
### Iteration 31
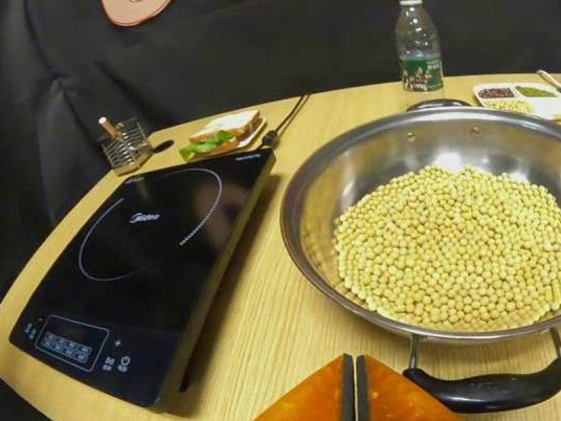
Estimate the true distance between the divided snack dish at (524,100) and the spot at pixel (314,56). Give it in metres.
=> 0.449 m
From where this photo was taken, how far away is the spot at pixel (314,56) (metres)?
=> 0.658 m
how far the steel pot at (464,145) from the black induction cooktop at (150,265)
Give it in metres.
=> 0.288 m
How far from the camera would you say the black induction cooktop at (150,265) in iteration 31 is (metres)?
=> 0.247 m

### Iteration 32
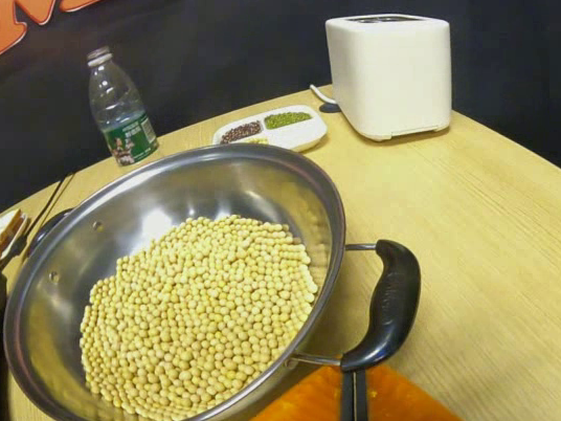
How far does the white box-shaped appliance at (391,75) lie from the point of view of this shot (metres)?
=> 0.293 m
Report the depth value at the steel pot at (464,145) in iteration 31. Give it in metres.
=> 0.259 m

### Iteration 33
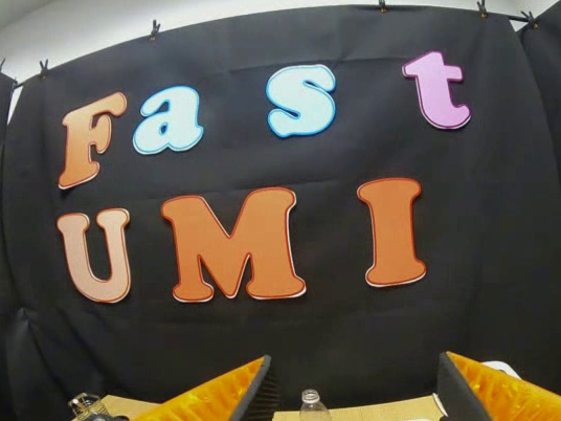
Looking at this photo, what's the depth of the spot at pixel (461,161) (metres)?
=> 0.776 m
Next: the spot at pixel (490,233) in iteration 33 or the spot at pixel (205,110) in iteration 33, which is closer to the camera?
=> The spot at pixel (490,233) in iteration 33
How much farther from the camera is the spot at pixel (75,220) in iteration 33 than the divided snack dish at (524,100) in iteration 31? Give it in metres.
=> 0.476 m
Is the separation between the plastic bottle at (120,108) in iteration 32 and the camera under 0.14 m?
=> No
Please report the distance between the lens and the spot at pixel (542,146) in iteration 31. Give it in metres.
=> 0.207 m
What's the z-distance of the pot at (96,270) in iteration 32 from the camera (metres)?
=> 0.257 m
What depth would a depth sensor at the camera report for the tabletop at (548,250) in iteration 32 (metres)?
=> 0.174 m
